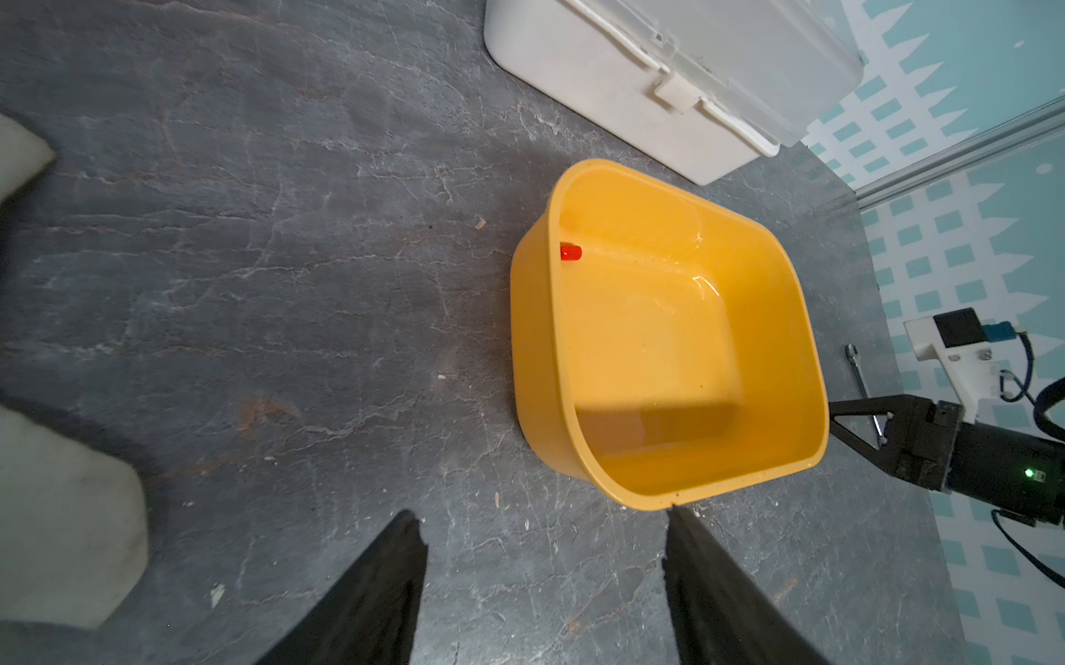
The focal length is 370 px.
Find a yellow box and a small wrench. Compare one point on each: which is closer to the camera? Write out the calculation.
Yellow box: pixel (671, 384), depth ≈ 27.9 cm
Small wrench: pixel (848, 349), depth ≈ 48.8 cm
Comparison: 27.9 < 48.8
Answer: yellow box
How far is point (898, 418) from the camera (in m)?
0.317
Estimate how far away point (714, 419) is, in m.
0.297
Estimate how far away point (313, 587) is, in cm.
14.5
